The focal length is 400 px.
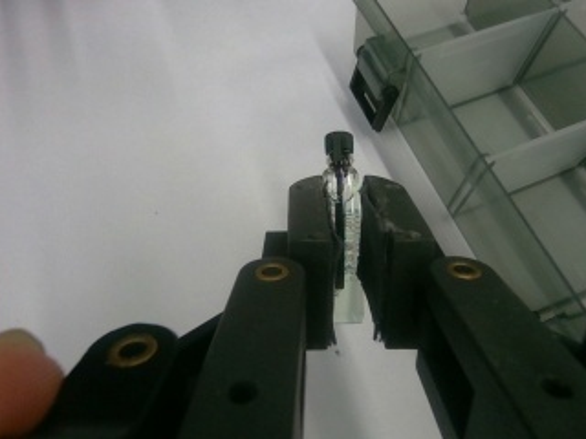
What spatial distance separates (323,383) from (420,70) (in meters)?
0.113

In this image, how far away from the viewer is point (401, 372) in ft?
0.442

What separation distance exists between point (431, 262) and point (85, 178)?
155 millimetres

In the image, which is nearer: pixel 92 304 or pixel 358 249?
pixel 358 249

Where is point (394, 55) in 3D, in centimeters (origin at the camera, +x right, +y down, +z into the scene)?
(3.8, -6.1, 14.5)

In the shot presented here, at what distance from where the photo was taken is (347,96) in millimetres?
186

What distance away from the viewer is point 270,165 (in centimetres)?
17.3

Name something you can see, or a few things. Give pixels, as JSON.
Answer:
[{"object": "small glass vial", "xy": [345, 207]}]

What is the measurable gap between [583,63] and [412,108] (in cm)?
6.6

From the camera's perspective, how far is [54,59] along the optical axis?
207mm

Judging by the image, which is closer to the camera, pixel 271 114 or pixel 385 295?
pixel 385 295

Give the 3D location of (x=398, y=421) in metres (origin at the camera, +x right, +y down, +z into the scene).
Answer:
(0.035, 0.067, 0.129)

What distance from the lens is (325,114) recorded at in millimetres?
182

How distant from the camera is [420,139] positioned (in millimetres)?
155

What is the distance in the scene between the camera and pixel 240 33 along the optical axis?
20.7 centimetres

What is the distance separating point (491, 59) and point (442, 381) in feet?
0.458

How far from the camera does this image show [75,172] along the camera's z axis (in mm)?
177

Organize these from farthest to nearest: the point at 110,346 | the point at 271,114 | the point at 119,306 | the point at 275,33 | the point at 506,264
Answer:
1. the point at 275,33
2. the point at 271,114
3. the point at 119,306
4. the point at 506,264
5. the point at 110,346
